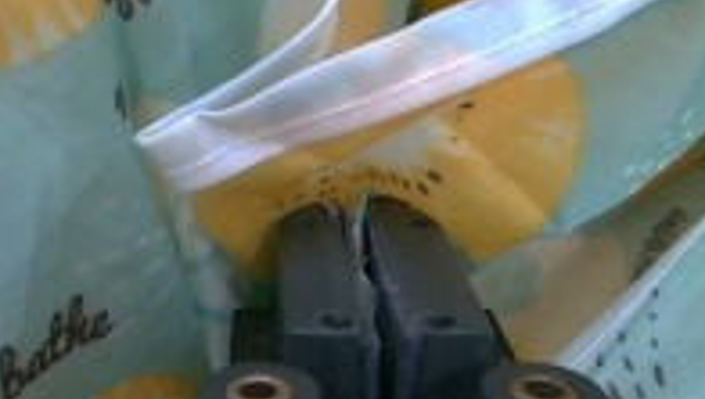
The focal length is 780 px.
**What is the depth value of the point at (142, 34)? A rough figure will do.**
About 4 inches.

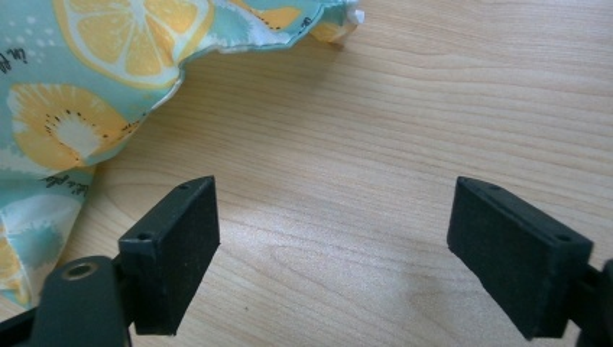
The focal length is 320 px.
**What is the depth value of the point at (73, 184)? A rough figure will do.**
About 6 inches.

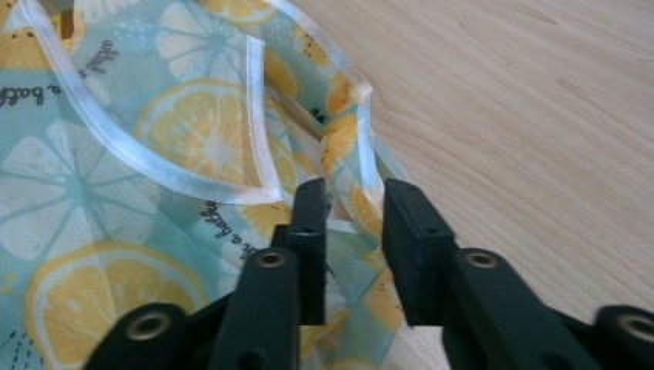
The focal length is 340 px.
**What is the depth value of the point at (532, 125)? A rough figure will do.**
About 9 inches.

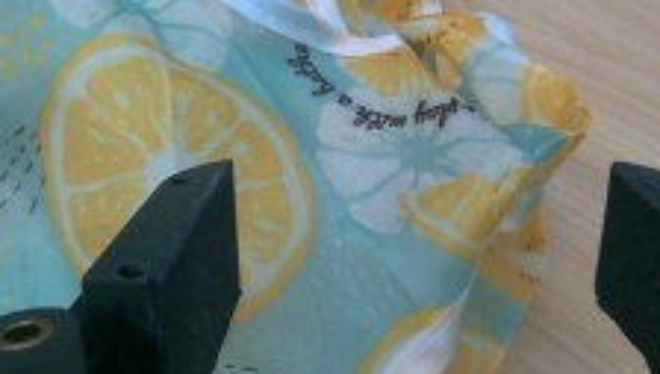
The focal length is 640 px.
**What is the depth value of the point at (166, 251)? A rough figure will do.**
About 3 inches.

